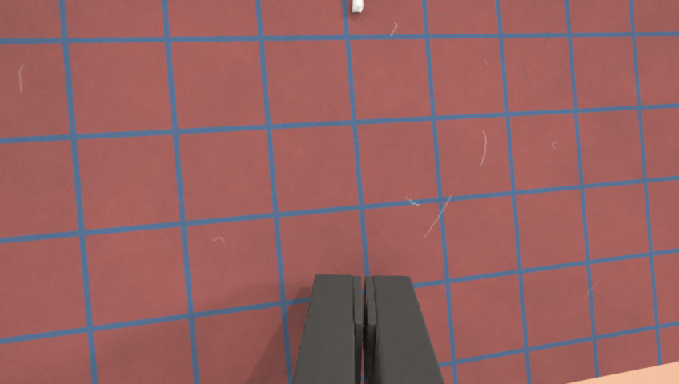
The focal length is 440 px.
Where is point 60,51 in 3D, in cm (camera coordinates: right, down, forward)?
(-6.9, -3.5, 11.0)

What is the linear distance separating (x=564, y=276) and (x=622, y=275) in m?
0.022

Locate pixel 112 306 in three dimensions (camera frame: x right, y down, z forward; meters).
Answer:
(-0.057, 0.029, 0.112)

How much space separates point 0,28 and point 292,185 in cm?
8.0

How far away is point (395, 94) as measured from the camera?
128 mm

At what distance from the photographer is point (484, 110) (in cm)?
13.4

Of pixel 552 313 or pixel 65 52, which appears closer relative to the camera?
pixel 65 52

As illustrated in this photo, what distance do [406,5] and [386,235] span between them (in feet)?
0.220

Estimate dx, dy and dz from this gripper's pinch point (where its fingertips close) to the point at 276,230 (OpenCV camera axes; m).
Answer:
(-0.023, -0.020, 0.004)

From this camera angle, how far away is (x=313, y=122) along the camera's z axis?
4.84 inches

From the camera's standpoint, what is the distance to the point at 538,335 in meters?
0.136

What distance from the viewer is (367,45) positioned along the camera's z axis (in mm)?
126

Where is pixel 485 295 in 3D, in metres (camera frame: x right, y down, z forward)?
(0.044, 0.031, 0.133)

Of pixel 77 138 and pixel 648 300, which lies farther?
pixel 648 300

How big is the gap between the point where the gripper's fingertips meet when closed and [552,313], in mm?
64

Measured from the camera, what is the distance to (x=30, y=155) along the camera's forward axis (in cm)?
10.8

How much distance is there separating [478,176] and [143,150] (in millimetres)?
94

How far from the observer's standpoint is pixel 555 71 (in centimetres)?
13.9

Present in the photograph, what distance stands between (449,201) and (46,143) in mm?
108

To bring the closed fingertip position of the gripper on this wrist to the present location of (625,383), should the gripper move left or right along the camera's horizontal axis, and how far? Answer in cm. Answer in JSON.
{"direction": "right", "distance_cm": 8.6}

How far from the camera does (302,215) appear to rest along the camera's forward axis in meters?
0.122

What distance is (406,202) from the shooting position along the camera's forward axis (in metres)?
0.128

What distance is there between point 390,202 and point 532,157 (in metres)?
0.048
